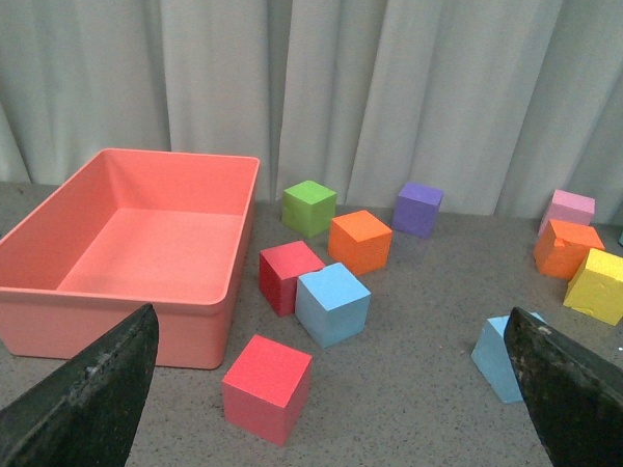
Q1. From the fingertips, how far forward (along the gripper axis) is the resting blue block at pixel <330, 300>?
A1. about 263 millimeters

